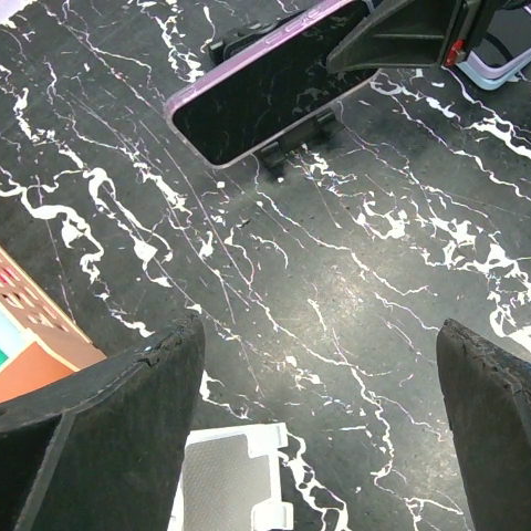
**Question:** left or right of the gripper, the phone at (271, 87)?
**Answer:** left

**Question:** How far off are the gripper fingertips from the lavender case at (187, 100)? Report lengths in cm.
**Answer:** about 20.7 centimeters

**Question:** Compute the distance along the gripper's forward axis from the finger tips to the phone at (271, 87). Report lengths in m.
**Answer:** about 0.215 meters

